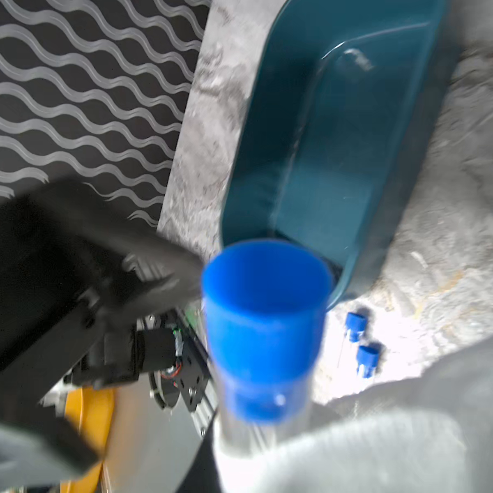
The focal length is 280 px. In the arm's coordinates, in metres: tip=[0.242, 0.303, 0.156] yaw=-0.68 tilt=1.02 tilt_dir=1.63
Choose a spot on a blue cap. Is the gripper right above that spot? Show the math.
Blue cap: at (355, 321)
Going straight down, the gripper lands at: (425, 353)
Error right in the image ≈ -0.047 m
Error up in the image ≈ 0.020 m
Image right, in the arm's axes = (cos(yaw), sin(yaw)) = (cos(-0.68), sin(-0.68)) = (0.778, -0.629)
Image up, in the arm's axes = (-sin(yaw), cos(yaw)) = (0.629, 0.778)
Move = error right × image right + error up × image up = -0.047 × (0.778, -0.629) + 0.020 × (0.629, 0.778) = (-0.024, 0.045) m
Goal = tip + move = (0.242, 0.303) + (-0.024, 0.045) = (0.218, 0.348) m
Length of the move = √((-0.024)² + 0.045²) = 0.051 m
Lined up (within 0.02 m)? 0.051 ≥ 0.02, so no
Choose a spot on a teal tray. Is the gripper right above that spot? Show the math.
Teal tray: at (358, 64)
Going straight down, the gripper lands at: (425, 353)
Error right in the image ≈ -0.028 m
Error up in the image ≈ 0.235 m
Image right, in the arm's axes = (cos(yaw), sin(yaw)) = (cos(-0.68), sin(-0.68)) = (0.778, -0.629)
Image up, in the arm's axes = (-sin(yaw), cos(yaw)) = (0.629, 0.778)
Move = error right × image right + error up × image up = -0.028 × (0.778, -0.629) + 0.235 × (0.629, 0.778) = (0.126, 0.200) m
Goal = tip + move = (0.242, 0.303) + (0.126, 0.200) = (0.368, 0.503) m
Length of the move = √(0.126² + 0.200²) = 0.236 m
Lined up (within 0.02 m)? 0.236 ≥ 0.02, so no
